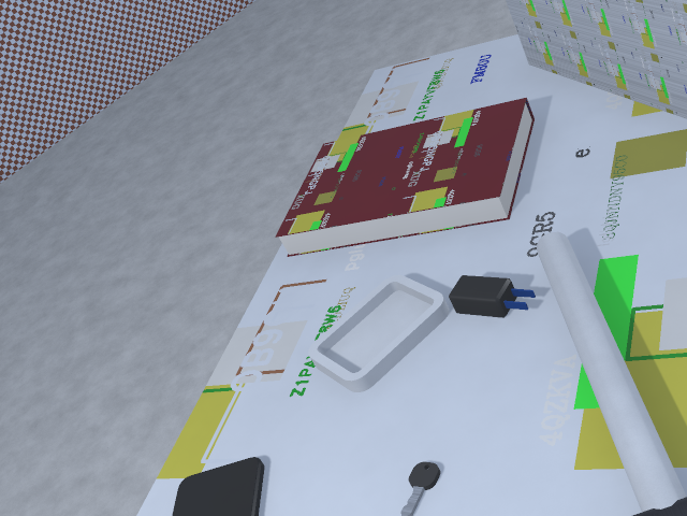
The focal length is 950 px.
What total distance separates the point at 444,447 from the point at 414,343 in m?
0.109

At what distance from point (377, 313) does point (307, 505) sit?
0.181m

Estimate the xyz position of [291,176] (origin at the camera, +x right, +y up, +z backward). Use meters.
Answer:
(-0.137, 0.214, -2.519)

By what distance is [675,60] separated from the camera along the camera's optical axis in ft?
2.463

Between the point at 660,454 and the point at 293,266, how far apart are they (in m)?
0.430

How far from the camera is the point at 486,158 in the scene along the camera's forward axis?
2.707 ft

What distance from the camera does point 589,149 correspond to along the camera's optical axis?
0.814 metres

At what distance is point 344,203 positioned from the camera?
0.870m

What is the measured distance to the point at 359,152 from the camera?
3.068ft

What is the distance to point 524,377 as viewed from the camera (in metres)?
0.640

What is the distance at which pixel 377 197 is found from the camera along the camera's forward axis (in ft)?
2.802

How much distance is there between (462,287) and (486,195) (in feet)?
0.350

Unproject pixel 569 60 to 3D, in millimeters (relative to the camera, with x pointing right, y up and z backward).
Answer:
(215, 187, -899)

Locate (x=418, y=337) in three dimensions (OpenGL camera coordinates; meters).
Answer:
(0.056, -0.059, -0.712)

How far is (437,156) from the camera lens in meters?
0.864

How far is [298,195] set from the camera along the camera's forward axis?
3.018 ft
